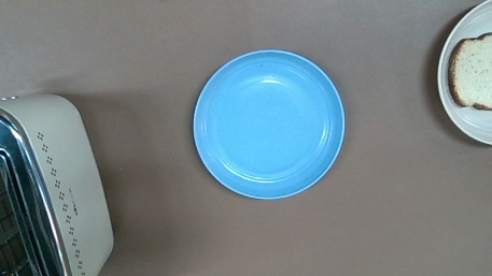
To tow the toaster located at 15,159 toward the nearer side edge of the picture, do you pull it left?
yes
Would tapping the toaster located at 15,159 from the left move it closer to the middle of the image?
yes
